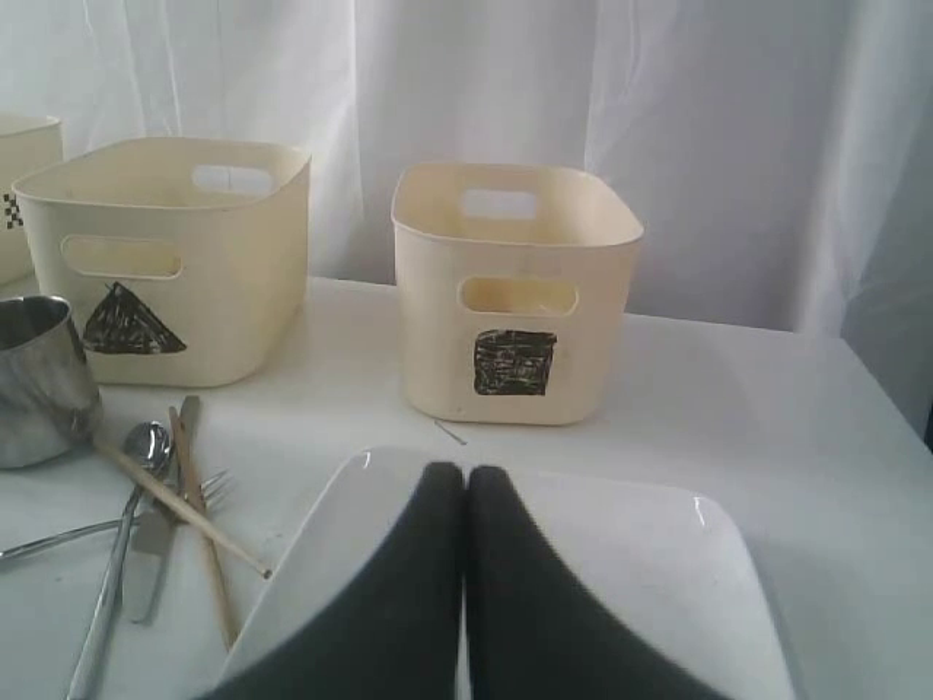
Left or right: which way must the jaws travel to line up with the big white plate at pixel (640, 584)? right
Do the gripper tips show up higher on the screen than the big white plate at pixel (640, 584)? yes
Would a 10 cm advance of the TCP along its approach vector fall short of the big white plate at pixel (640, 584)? yes
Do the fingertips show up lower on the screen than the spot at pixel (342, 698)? no
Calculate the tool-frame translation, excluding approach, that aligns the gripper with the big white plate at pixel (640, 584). right by 10.0 cm and down by 20.3 cm
